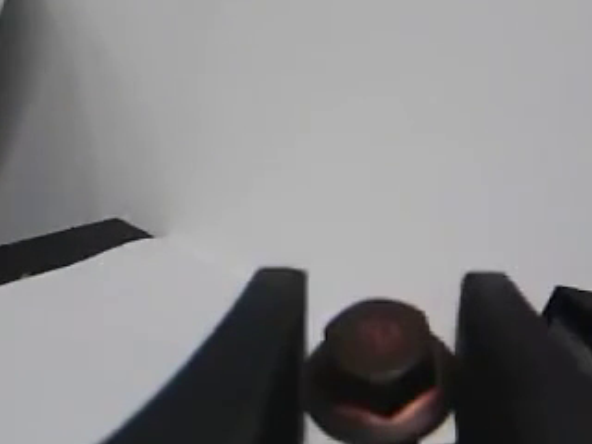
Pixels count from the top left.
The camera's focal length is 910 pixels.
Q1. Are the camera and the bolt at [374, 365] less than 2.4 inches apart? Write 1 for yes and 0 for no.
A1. 0

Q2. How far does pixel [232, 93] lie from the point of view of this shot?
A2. Around 0.818 metres.

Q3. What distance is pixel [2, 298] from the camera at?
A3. Around 0.706 metres.

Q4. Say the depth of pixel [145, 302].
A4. Around 0.745 metres.

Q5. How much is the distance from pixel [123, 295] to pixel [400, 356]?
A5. Around 0.654 metres.

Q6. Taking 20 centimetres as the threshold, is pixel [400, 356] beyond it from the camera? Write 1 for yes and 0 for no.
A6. 0

